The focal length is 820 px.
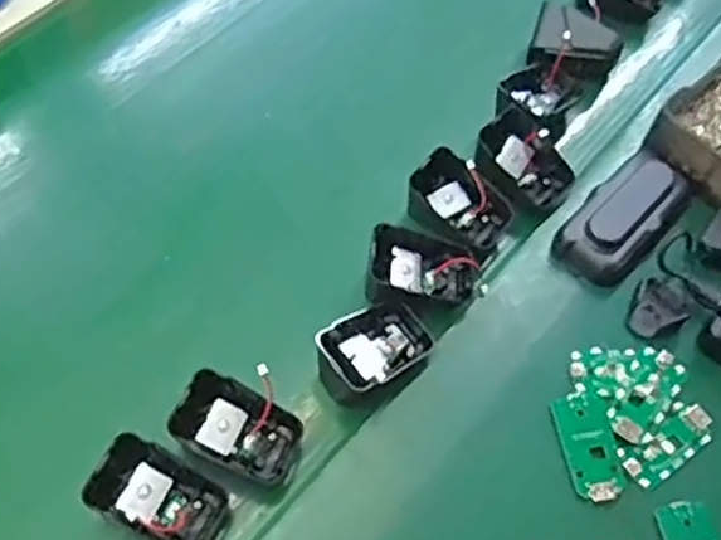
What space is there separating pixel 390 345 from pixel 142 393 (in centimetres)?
17.1

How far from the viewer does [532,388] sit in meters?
0.527

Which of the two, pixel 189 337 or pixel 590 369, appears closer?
pixel 590 369

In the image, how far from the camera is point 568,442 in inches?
18.82

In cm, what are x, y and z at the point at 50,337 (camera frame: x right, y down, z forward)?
(-20.2, 4.5, 54.1)

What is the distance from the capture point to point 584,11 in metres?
0.636

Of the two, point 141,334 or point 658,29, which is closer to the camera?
point 141,334

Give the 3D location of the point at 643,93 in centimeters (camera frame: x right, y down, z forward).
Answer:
(22.0, -13.7, 63.9)

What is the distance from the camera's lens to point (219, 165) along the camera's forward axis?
0.603 meters

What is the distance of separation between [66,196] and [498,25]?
35.0 cm

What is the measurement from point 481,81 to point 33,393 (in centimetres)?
39.5

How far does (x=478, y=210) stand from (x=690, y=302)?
0.487 feet

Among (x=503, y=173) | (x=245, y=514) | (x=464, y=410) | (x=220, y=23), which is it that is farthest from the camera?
(x=220, y=23)

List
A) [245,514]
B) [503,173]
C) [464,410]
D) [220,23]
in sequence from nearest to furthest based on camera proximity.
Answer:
[245,514] < [464,410] < [503,173] < [220,23]

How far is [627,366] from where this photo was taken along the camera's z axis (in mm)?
505

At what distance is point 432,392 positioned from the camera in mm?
510

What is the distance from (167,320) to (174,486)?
14.5 cm

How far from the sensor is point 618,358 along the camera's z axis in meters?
0.510

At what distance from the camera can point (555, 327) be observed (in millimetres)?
532

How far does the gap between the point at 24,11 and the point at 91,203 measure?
0.658 feet

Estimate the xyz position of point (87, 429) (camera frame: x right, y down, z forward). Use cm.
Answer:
(-17.3, 10.2, 52.4)

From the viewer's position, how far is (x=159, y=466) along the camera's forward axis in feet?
1.467

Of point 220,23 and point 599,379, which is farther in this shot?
point 220,23
